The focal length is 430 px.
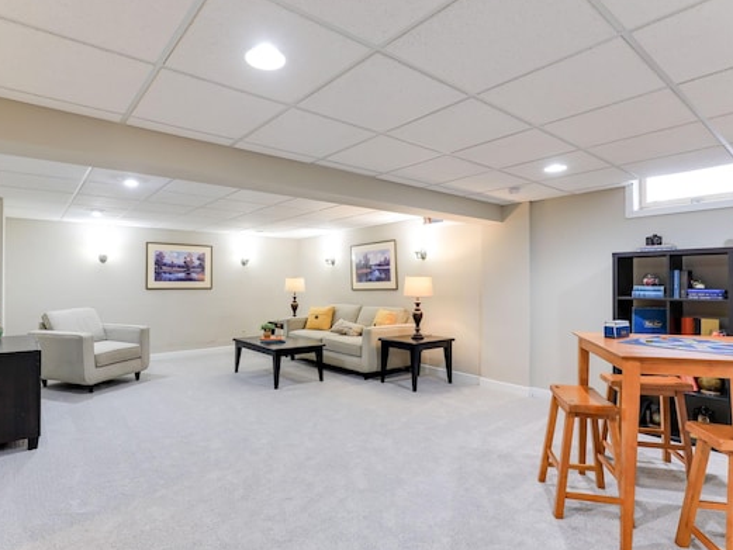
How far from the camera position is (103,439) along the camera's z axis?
132 inches

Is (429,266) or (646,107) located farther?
(429,266)

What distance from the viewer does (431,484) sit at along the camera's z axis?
2.71 meters

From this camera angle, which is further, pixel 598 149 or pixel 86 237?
pixel 86 237

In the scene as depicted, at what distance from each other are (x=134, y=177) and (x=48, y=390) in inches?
113

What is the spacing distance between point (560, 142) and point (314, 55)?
6.24 ft

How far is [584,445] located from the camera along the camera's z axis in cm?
288

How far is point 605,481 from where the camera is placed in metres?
2.81

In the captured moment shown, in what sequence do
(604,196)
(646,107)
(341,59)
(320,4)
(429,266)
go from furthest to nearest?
(429,266) > (604,196) > (646,107) > (341,59) > (320,4)

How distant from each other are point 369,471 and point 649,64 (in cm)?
269

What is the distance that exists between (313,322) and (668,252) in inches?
193

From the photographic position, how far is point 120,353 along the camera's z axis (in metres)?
5.10

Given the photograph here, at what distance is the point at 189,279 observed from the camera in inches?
290

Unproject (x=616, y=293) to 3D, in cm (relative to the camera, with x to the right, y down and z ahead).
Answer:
(225, 17, 407)

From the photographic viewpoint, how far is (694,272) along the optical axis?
3899 mm

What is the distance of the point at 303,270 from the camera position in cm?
871

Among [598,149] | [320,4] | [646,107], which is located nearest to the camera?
[320,4]

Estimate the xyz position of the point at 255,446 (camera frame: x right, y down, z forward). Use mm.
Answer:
(-862, 1324, 3285)

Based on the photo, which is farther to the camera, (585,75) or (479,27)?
(585,75)

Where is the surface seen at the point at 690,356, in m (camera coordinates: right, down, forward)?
(1.50, 0.38, 2.11)

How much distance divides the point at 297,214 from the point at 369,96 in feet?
12.6

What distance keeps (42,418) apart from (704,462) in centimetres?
490

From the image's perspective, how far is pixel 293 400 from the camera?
461 cm
